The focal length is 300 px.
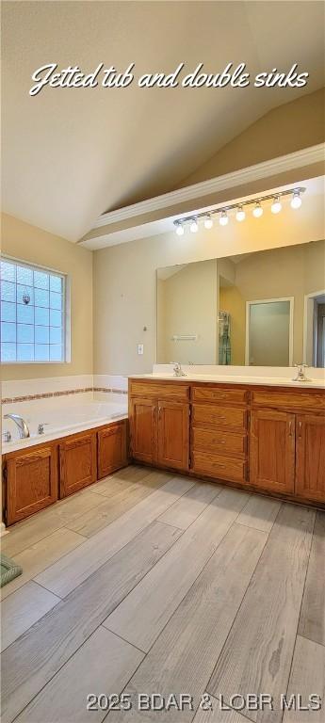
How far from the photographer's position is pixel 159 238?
324 centimetres

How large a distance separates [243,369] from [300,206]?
1.46 metres

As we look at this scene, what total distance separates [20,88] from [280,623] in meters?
3.23

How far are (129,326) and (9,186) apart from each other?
1704 millimetres

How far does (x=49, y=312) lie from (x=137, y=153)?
1794 millimetres

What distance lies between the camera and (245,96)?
7.75 ft

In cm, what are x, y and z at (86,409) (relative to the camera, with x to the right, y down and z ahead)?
(-90, 56, 350)

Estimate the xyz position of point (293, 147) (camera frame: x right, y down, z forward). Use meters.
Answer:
(1.04, -1.71, 2.36)

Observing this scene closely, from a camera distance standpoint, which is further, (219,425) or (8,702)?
(219,425)

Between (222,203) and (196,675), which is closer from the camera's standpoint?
(196,675)

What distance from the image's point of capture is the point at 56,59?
180 cm

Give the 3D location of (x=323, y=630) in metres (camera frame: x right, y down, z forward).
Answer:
(0.66, 1.10, 1.22)

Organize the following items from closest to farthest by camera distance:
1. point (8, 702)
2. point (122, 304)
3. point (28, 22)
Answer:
1. point (8, 702)
2. point (28, 22)
3. point (122, 304)

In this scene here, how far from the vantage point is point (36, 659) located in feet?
3.59

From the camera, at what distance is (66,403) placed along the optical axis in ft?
11.1

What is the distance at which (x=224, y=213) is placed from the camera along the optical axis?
259 cm

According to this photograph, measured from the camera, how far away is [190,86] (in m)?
2.21

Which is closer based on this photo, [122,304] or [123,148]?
[123,148]

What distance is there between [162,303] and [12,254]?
60.6 inches

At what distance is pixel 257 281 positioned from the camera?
8.78 ft

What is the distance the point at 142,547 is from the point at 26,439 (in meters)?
1.06

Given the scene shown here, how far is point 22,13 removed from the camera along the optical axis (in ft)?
5.16

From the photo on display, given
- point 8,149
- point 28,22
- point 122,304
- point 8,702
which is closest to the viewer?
point 8,702
